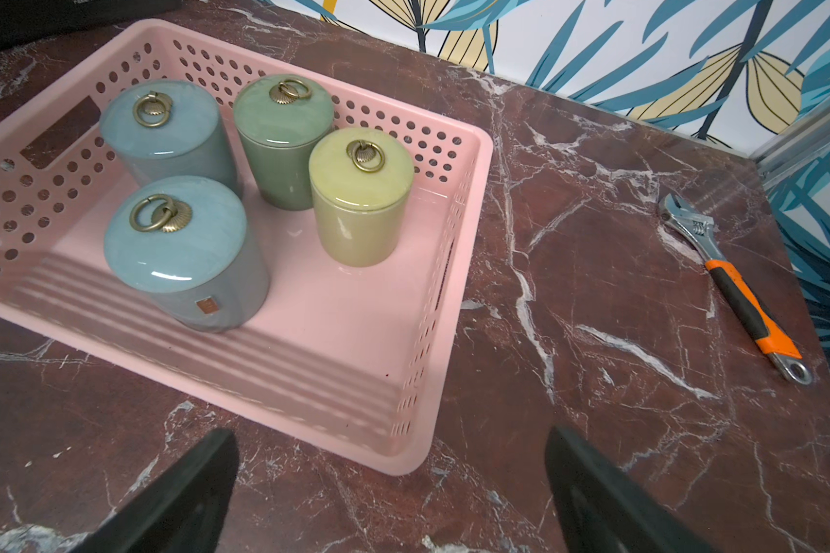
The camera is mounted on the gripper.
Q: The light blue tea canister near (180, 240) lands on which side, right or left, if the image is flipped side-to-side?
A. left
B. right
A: B
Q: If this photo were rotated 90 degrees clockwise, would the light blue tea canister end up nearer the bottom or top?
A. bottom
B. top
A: B
